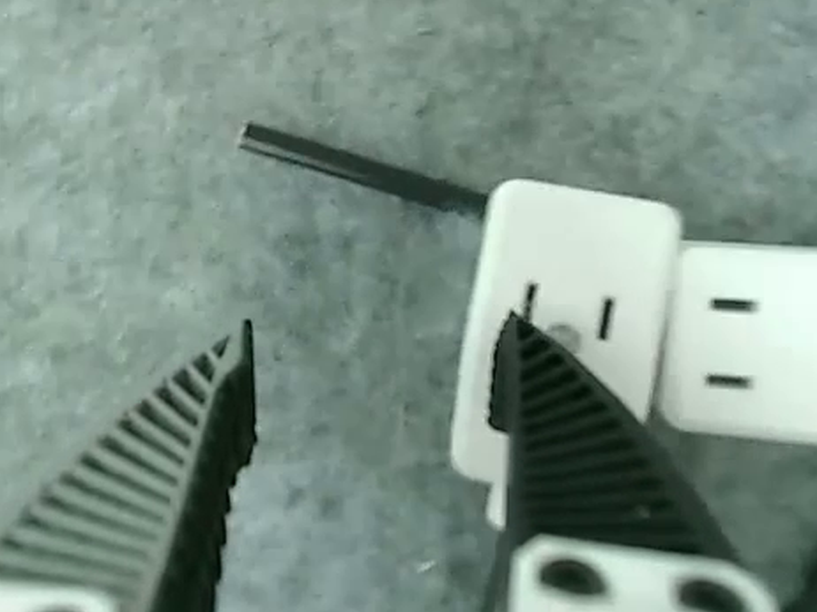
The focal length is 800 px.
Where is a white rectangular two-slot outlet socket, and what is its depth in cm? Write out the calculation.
Location: (786, 342)
Edges: (781, 440), (794, 247)
Size in pixels = √((794 - 781)² + (440 - 247)²) = 193 px
Real size ≈ 3.0 cm
Distance = focal length · real size / size in pixels = 800 · 3.0 / 193 = 12.4 cm
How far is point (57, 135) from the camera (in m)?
0.170
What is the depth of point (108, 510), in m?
0.086
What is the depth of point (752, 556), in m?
0.139
